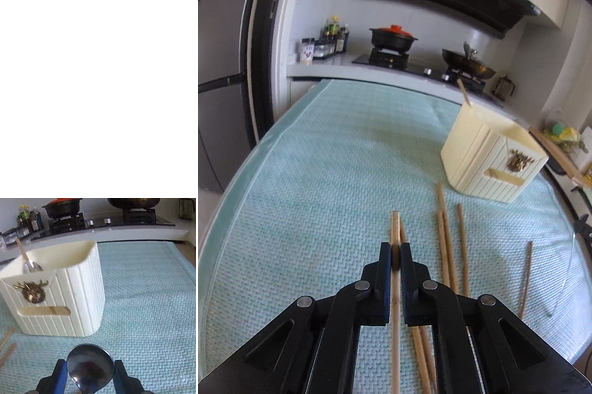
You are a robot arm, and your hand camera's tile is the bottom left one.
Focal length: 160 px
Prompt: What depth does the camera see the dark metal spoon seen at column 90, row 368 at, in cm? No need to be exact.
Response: 11 cm

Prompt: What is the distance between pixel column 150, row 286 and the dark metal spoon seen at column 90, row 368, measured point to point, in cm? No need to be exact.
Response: 30 cm

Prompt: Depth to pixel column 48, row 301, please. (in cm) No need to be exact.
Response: 23 cm

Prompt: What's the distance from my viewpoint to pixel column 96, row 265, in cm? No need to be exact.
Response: 26 cm

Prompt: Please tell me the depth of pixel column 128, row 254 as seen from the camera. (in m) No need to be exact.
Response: 0.56 m

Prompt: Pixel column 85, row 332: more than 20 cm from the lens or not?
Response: yes

